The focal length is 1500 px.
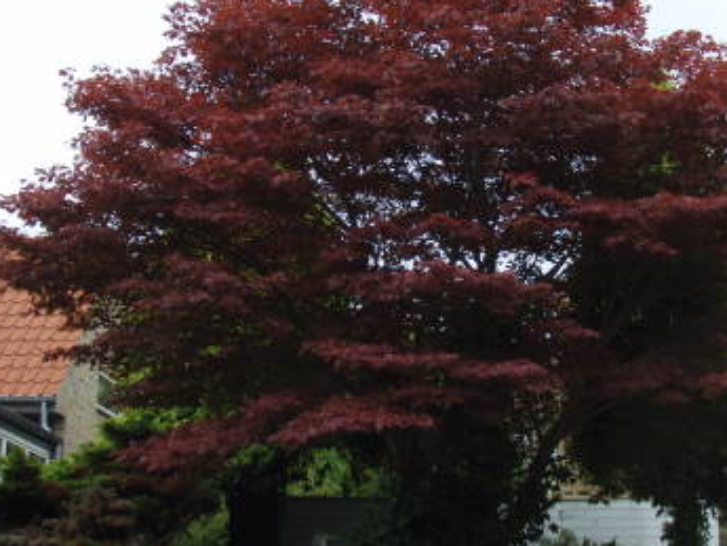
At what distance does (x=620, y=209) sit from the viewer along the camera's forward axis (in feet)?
35.7

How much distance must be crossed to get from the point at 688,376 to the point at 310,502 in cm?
680

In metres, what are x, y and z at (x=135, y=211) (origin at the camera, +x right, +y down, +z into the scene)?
(-1.78, -0.48, 11.83)

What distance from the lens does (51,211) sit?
11.9m

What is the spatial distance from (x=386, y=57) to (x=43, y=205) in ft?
9.58

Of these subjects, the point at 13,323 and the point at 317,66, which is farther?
the point at 13,323

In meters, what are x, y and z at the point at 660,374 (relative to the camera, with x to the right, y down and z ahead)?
(2.27, 0.77, 11.35)

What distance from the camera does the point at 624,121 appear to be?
11096 mm

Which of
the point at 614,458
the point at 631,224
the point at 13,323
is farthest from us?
the point at 13,323

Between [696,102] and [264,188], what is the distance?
3.42 metres

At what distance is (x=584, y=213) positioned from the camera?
11.4 metres

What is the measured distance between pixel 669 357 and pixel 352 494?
7.49 m

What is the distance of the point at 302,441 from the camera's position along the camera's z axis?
1107 centimetres

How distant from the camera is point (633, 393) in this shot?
1150cm

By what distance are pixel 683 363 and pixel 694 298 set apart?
974 mm

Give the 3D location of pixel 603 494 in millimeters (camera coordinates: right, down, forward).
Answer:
(2505, 2309, 15552)

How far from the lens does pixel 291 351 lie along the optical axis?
1213cm

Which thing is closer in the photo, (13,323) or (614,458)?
(614,458)

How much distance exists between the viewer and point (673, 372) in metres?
11.4

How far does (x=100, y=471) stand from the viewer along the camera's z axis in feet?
45.5

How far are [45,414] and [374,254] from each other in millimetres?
9624

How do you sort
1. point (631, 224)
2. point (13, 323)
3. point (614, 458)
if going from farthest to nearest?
point (13, 323)
point (614, 458)
point (631, 224)

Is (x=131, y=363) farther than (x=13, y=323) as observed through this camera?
No
